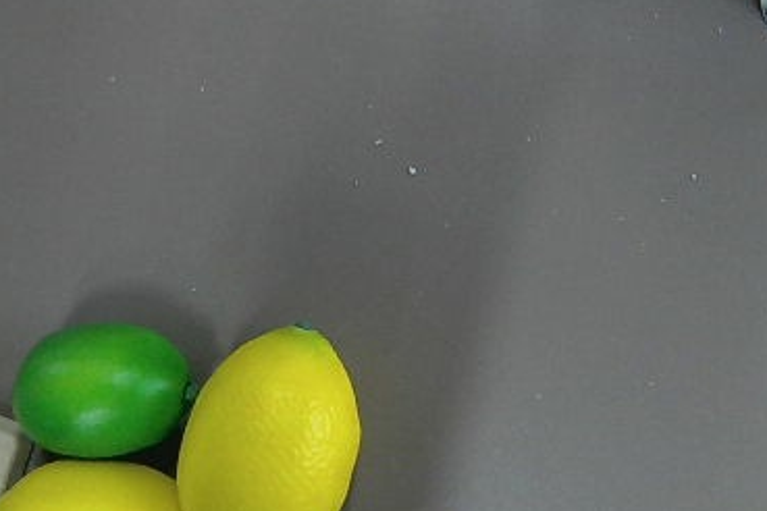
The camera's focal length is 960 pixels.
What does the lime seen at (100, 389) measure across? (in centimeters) 6.8 cm
